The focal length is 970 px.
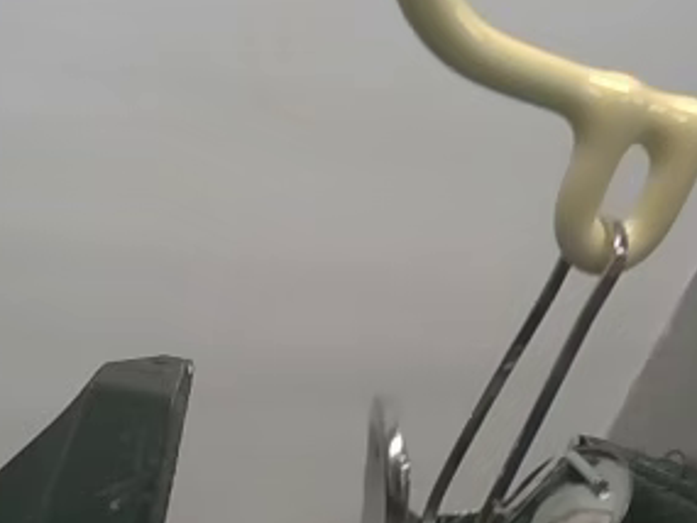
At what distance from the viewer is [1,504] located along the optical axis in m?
0.07

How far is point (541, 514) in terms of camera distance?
3.60 inches

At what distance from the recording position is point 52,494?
2.75 inches

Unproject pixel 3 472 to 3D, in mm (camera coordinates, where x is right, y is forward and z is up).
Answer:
(-27, 73, -16)

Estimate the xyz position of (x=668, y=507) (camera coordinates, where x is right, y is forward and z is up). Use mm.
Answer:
(28, 84, -22)

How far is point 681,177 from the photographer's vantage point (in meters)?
0.15

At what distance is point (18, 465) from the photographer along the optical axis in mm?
73

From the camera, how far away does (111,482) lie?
71 millimetres

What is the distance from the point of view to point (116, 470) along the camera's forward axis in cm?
7.3

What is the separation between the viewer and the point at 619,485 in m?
0.09

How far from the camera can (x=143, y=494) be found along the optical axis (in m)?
0.07
